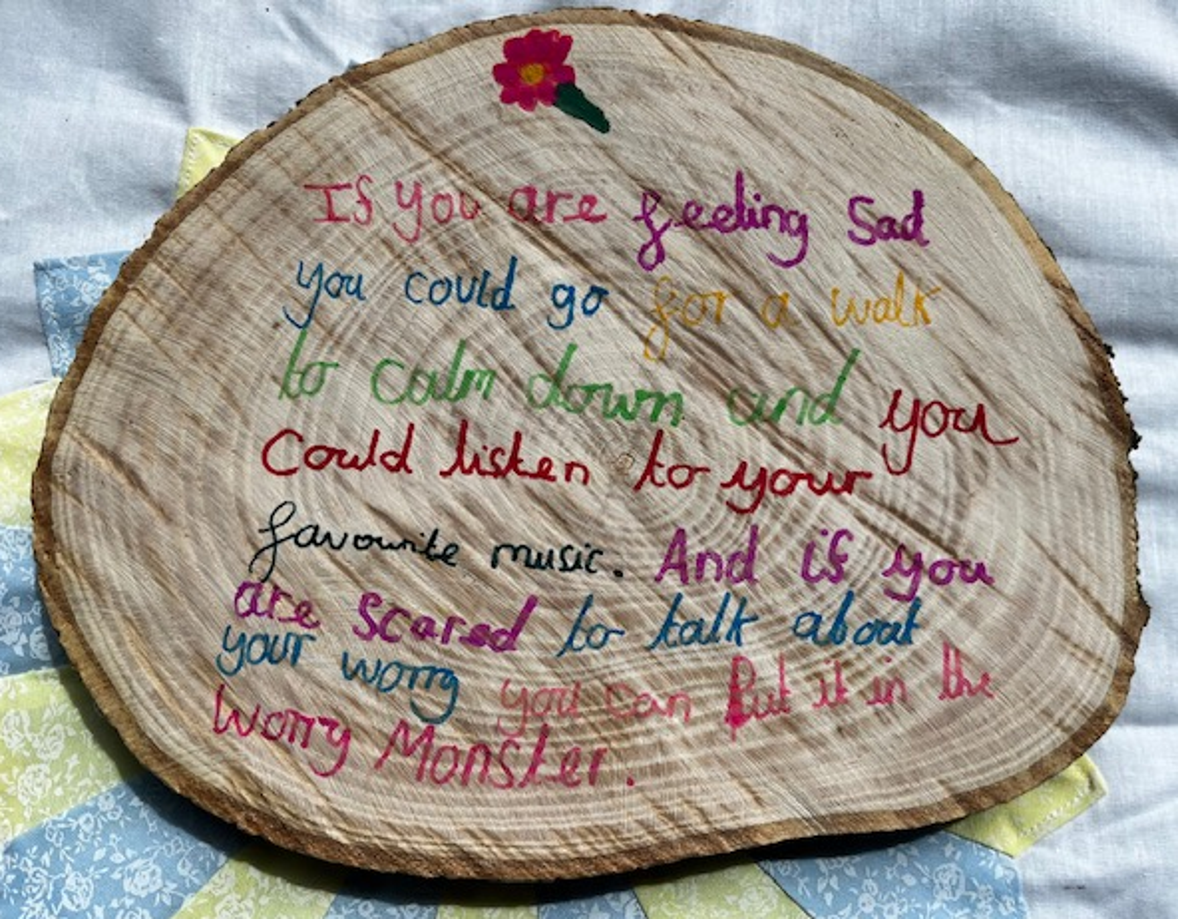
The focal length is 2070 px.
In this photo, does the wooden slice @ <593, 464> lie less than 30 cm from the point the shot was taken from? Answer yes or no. no
